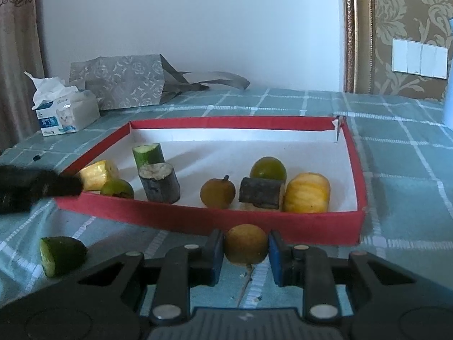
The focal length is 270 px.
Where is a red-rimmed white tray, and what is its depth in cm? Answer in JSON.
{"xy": [356, 172], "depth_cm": 23.1}
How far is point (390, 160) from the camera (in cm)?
30.5
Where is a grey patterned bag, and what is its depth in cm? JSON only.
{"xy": [121, 82], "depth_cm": 55.7}
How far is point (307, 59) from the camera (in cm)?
72.6
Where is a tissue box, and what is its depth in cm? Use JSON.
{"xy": [67, 115], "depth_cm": 46.7}
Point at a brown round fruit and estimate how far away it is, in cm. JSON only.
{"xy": [245, 244], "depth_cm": 13.1}
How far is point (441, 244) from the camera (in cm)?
17.6
